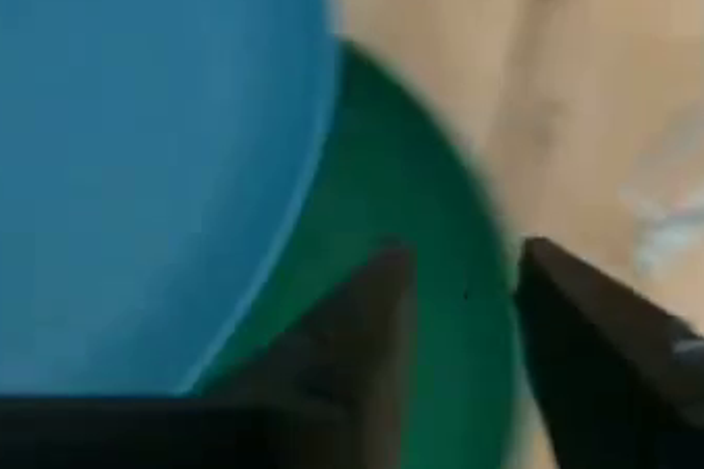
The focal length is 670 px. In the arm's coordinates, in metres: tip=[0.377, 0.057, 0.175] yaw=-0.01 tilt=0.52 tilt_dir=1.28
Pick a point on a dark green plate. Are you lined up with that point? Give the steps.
Dark green plate: pixel (397, 191)
Where the gripper would land: (367, 244)
Error right in the image ≈ 0.013 m
Error up in the image ≈ 0.022 m
Image right, in the arm's axes = (cos(yaw), sin(yaw)) = (cos(-0.01), sin(-0.01)) = (1.000, -0.010)
Image up, in the arm's axes = (-sin(yaw), cos(yaw)) = (0.010, 1.000)
Move = error right * image right + error up * image up = 0.013 * (1.000, -0.010) + 0.022 * (0.010, 1.000) = (0.013, 0.022) m
New position = tip + move = (0.377, 0.057) + (0.013, 0.022) = (0.390, 0.079) m
Distance to move = sqrt(0.013^2 + 0.022^2) = 0.026 m
Lined up (within 0.02 m)? 0.026 >= 0.02, so no
